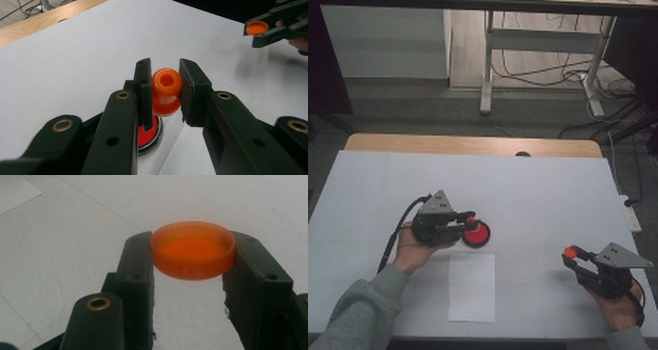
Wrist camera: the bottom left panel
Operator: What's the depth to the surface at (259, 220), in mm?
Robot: The camera is 215mm from the surface at (259, 220).
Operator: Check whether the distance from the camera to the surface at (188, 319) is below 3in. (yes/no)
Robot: no
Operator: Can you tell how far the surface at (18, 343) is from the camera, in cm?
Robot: The depth is 15.2cm.
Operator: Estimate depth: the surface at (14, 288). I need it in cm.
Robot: 17.2cm from the camera.
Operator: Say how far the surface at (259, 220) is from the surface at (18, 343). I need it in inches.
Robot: Best guess: 6.9in.
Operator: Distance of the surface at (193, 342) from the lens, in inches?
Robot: Estimated at 6.0in.
